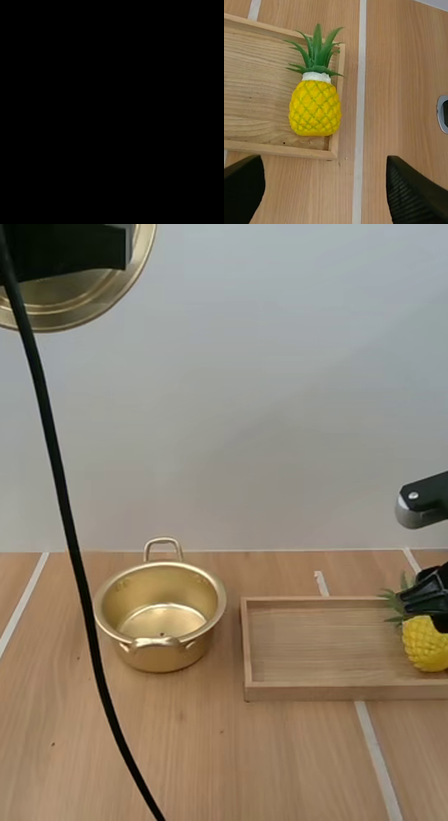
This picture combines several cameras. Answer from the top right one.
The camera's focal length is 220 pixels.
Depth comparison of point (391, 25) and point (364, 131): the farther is point (391, 25).
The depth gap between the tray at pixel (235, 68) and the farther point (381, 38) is 8.6 cm.
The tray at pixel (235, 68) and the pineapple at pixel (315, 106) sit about 12.0 cm from each other.
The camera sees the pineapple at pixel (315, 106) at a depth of 23.0 cm.
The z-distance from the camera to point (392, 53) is 35.9 cm.
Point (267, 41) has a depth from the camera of 29.3 cm.
